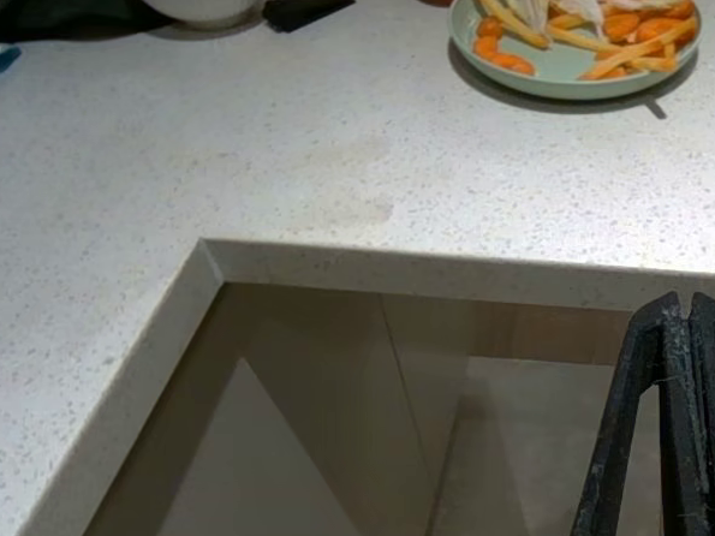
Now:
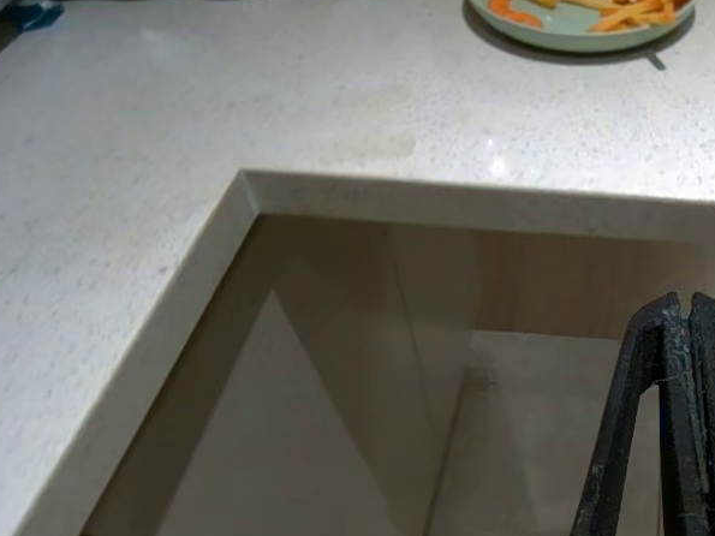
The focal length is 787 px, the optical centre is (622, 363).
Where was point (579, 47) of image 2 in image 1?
[573, 95]
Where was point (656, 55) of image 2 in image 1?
[656, 102]
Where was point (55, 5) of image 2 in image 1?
[10, 48]
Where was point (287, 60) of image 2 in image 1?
[258, 109]
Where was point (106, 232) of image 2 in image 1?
[49, 315]
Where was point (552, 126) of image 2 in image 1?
[542, 186]
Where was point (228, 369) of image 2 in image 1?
[191, 450]
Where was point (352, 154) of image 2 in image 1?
[324, 220]
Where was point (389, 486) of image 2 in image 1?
[378, 534]
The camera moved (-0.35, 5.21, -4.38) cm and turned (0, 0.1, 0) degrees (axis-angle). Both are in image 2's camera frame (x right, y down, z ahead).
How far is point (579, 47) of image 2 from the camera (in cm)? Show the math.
Same point in image 1: (573, 95)
Lens distortion: small
With the camera's turn undone = (573, 95) rotated by (0, -0.1, 0) degrees = (572, 95)
Shift in y = 95 − 47 = 48 px
Pixels from centre = 95 − 363 = -268 px
Depth = (focal length × move down − pixels from centre × move ahead) / shift = (787 × 5.21 − (-268) × (-4.38)) / 48 = (4100.27 − 1173.84) / 48 = 2926.43 / 48 = 61.0 cm
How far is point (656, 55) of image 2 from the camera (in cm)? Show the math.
Same point in image 1: (656, 102)
Lens distortion: small
With the camera's turn undone = (656, 102) rotated by (0, -0.1, 0) degrees = (655, 102)
Shift in y = 102 − 55 = 47 px
Pixels from centre = 102 − 363 = -261 px
Depth = (focal length × move down − pixels from centre × move ahead) / shift = (787 × 5.21 − (-261) × (-4.38)) / 47 = (4100.27 − 1143.18) / 47 = 2957.09 / 47 = 62.9 cm
